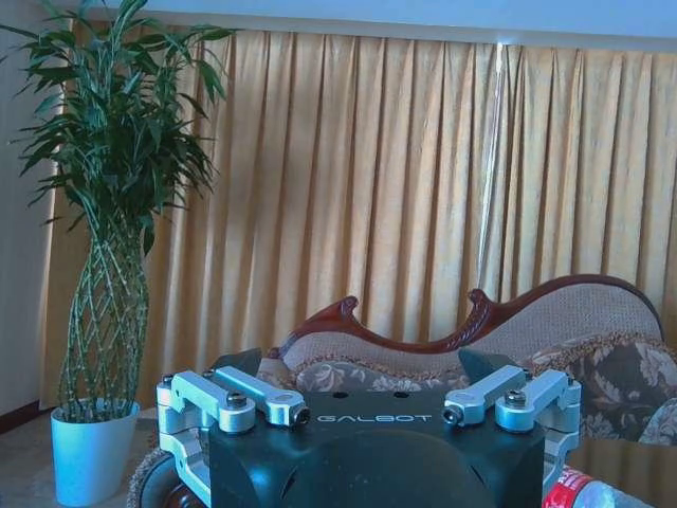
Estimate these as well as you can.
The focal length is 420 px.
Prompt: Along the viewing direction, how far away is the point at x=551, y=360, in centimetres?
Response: Approximately 157.2 centimetres.

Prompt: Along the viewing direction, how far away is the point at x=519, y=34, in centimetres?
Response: Approximately 224.1 centimetres.

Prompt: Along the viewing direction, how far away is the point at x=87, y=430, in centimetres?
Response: Approximately 163.2 centimetres.

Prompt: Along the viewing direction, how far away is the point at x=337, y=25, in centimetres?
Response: Approximately 229.6 centimetres.

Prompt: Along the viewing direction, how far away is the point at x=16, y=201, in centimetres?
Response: Approximately 219.2 centimetres.

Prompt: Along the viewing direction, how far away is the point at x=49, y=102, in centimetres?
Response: Approximately 150.6 centimetres.

